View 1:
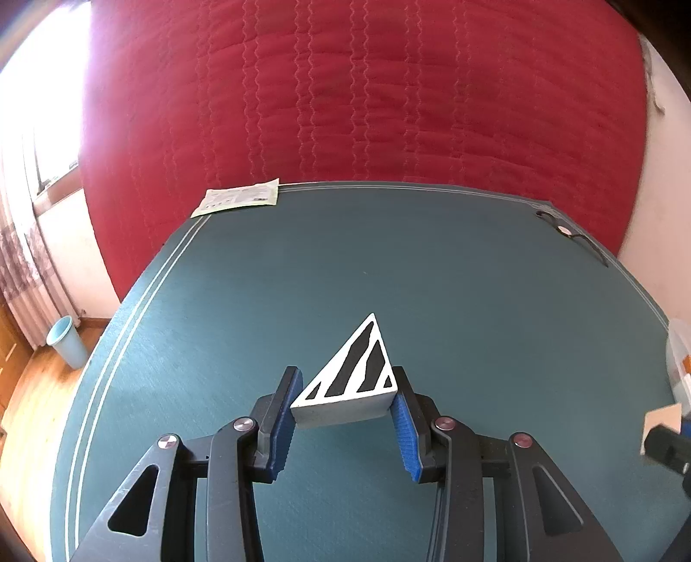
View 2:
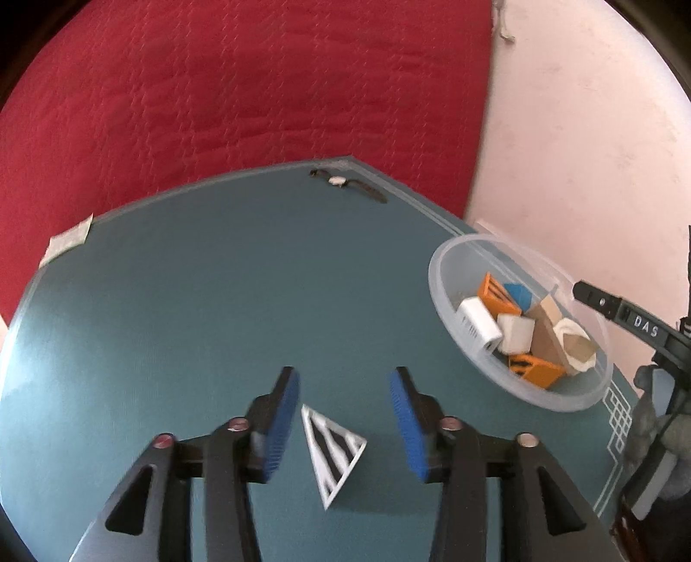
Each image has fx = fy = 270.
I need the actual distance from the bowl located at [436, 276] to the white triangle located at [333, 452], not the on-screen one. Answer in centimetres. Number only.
16.3

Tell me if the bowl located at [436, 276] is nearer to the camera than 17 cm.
no

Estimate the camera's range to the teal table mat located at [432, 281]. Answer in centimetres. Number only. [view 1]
24.2

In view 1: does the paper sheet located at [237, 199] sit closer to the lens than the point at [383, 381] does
no

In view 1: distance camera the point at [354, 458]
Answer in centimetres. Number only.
12.7

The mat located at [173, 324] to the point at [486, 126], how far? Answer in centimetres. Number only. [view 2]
102.6

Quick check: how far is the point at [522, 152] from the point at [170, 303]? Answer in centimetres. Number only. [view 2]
95.8

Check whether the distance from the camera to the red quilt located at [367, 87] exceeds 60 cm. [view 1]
no

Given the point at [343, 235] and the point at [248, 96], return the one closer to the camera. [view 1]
point at [343, 235]

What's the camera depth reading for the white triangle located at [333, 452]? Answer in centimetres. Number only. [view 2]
12.1

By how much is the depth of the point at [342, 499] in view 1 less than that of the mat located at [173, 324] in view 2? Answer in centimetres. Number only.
9.6

